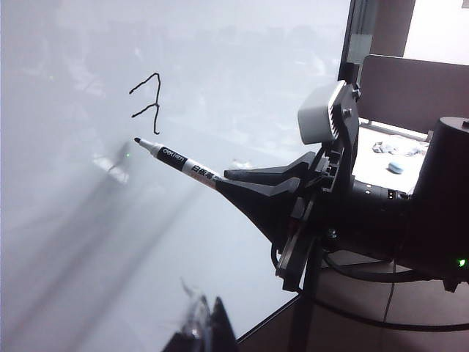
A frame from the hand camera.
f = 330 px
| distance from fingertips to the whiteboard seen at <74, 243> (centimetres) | 28 |
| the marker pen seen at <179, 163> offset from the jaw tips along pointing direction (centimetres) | 21 |
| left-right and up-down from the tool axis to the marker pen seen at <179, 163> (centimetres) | left by 5, then down by 6 |
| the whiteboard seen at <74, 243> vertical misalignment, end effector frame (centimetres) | down by 13 |
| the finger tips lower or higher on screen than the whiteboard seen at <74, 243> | lower |
